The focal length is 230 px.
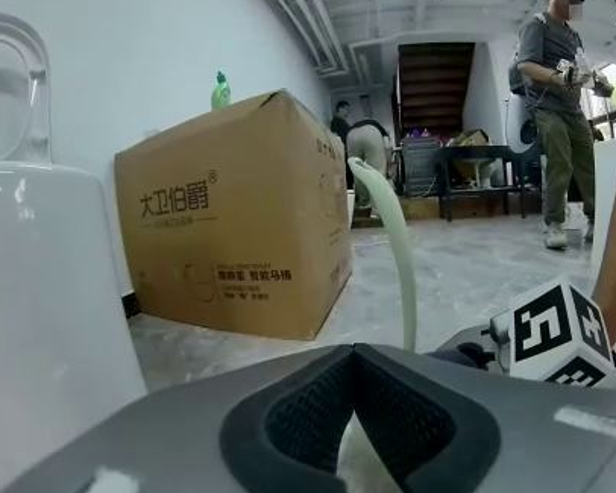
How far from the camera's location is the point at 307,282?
0.585m

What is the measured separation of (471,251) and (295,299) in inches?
43.13

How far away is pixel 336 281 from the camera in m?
0.755

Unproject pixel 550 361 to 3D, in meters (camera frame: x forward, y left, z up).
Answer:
(0.091, -0.152, -0.081)

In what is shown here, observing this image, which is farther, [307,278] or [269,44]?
[269,44]

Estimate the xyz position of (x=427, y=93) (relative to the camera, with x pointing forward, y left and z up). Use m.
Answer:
(3.139, -1.985, 2.702)

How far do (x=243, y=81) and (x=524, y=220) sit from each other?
114.86 inches

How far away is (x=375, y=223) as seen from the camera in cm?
246.5

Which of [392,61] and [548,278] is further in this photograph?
[392,61]

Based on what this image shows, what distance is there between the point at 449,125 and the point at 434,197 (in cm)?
227.1

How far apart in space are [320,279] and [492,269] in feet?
2.535

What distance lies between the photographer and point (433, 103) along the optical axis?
3.295m

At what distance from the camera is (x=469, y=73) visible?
2569 mm

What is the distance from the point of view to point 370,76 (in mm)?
3360

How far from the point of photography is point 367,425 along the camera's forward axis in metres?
0.092

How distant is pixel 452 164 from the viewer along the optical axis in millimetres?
2366

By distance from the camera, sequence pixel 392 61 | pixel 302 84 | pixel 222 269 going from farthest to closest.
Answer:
pixel 392 61 > pixel 302 84 > pixel 222 269
